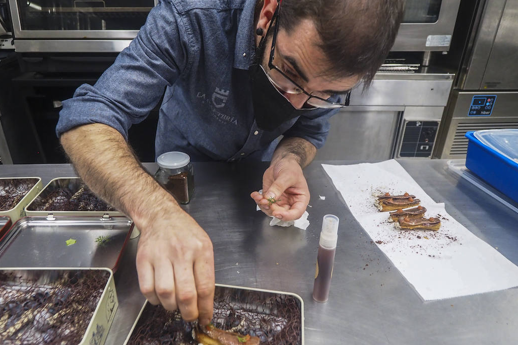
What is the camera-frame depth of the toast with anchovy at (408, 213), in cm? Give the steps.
Opposite edges: (388, 217), (426, 209)
Physical size parallel to the image plane ≈ 13.0 cm
Apparent size = sqrt((426 - 388)^2 + (217 - 209)^2) = 39 px
Focal length ≈ 340 px
Depth = focal length * physical size / apparent size = 340 * 13.0 / 39 = 113.3 cm
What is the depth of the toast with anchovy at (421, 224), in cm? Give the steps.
Opposite edges: (396, 222), (441, 224)
Physical size parallel to the image plane ≈ 14.4 cm
Apparent size = sqrt((441 - 396)^2 + (224 - 222)^2) = 45 px
Depth = focal length * physical size / apparent size = 340 * 14.4 / 45 = 108.8 cm
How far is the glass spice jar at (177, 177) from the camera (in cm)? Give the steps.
Opposite edges: (179, 151), (180, 203)
Physical size parallel to the image plane ≈ 17.2 cm
Apparent size = sqrt((180 - 179)^2 + (203 - 151)^2) = 52 px
Depth = focal length * physical size / apparent size = 340 * 17.2 / 52 = 112.5 cm
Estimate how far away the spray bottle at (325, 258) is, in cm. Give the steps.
Opposite edges: (331, 214), (318, 302)
Physical size parallel to the image plane ≈ 20.1 cm
Apparent size = sqrt((331 - 318)^2 + (302 - 214)^2) = 89 px
Depth = focal length * physical size / apparent size = 340 * 20.1 / 89 = 76.8 cm
